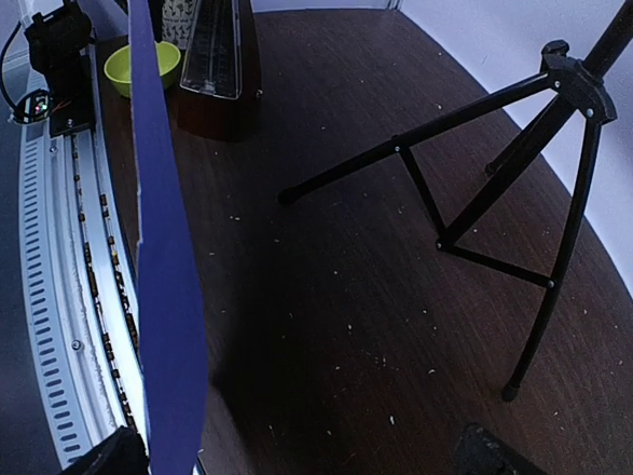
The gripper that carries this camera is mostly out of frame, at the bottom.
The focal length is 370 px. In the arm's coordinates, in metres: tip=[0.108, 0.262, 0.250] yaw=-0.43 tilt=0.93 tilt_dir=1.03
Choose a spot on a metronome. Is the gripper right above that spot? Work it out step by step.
Metronome: at (218, 49)
Going straight down, the gripper lands at: (258, 445)
Error right in the picture ≈ -0.069 m
Error up in the picture ≈ 0.386 m
Picture right, in the arm's axes = (cos(yaw), sin(yaw)) = (cos(-0.43), sin(-0.43)) = (0.909, -0.417)
Picture up, in the arm's axes = (-sin(yaw), cos(yaw)) = (0.417, 0.909)
Move = error right × picture right + error up × picture up = -0.069 × (0.909, -0.417) + 0.386 × (0.417, 0.909) = (0.098, 0.380) m
Target = tip + move = (0.108, 0.262) + (0.098, 0.380) = (0.206, 0.642) m
Distance to move = √(0.098² + 0.380²) = 0.392 m
Lined up (within 0.02 m)? 0.392 ≥ 0.02, so no
